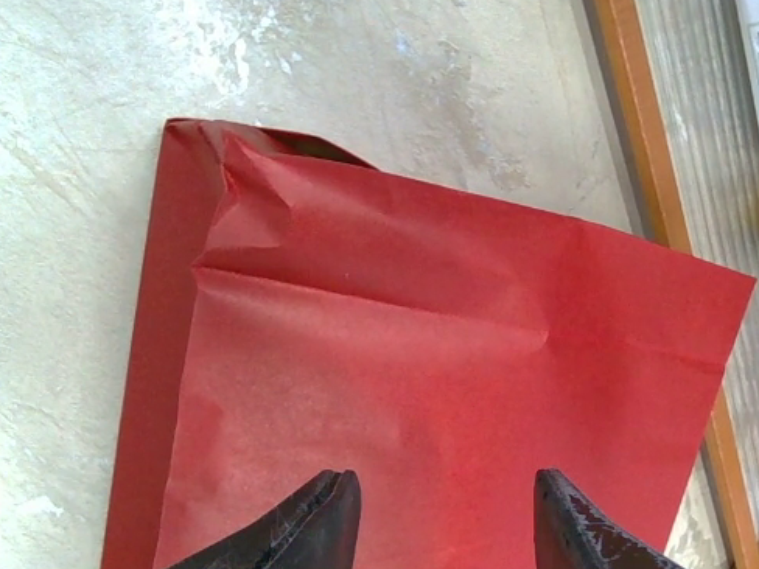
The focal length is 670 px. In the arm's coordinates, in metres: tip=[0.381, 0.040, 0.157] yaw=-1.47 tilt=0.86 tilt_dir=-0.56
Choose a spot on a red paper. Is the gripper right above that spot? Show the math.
Red paper: pixel (416, 333)
Where the gripper would land: (319, 413)
Gap right in the image ≈ 0.031 m
Gap up in the image ≈ 0.023 m
Image right, in the arm's axes = (cos(yaw), sin(yaw)) = (cos(-1.47), sin(-1.47)) = (0.101, -0.995)
Image up, in the arm's axes = (-sin(yaw), cos(yaw)) = (0.995, 0.101)
Move = gap right * image right + gap up * image up = 0.031 * (0.101, -0.995) + 0.023 * (0.995, 0.101) = (0.026, -0.029) m
Goal = tip + move = (0.381, 0.040) + (0.026, -0.029) = (0.407, 0.011) m
Length of the move = sqrt(0.026^2 + (-0.029)^2) = 0.039 m
Lined up (within 0.02 m)? 0.039 >= 0.02, so no
